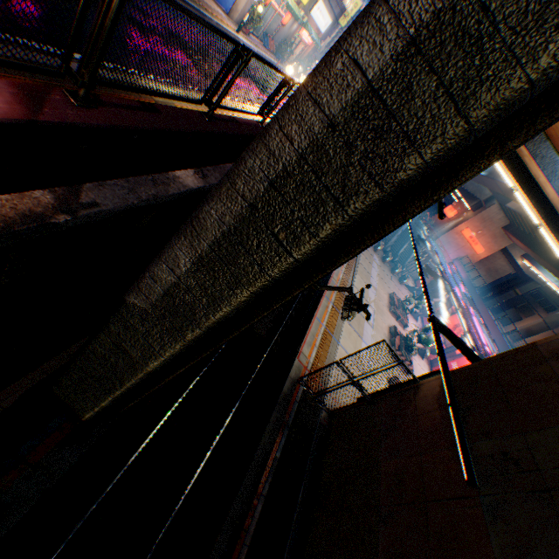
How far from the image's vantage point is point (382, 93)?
2342 mm

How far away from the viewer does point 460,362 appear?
87.6 feet

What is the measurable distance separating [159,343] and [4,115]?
349cm

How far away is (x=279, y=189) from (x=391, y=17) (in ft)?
5.21

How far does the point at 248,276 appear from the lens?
11.7 feet

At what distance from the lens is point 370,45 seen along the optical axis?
224 cm

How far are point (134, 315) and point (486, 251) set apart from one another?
50667 mm

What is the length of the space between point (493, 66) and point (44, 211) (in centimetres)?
421

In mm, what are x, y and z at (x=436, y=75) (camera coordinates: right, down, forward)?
(1225, -1593, 2184)

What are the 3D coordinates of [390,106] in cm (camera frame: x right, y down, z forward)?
(94, -146, 236)

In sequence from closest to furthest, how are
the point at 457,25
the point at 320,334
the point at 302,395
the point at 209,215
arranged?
the point at 457,25
the point at 209,215
the point at 302,395
the point at 320,334

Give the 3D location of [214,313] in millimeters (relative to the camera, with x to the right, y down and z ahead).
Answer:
(-942, 487, 4047)

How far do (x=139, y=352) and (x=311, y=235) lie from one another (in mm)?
3971

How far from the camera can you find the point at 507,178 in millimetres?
14516

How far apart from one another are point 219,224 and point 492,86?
2779 mm

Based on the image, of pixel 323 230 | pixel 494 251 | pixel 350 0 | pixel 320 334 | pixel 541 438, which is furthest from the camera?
pixel 494 251

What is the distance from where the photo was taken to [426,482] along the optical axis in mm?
8477

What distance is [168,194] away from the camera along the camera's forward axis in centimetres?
447

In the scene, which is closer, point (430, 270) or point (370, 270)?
point (430, 270)

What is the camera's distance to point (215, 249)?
11.7 ft

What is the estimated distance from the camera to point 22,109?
2.46 meters

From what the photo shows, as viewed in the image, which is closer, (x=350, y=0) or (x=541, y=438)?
(x=541, y=438)

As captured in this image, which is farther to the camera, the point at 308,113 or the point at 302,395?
the point at 302,395
